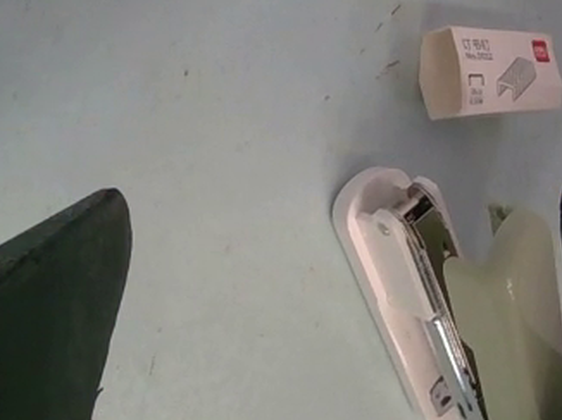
the small labelled box @ [487, 69] grasp width (mm): 29
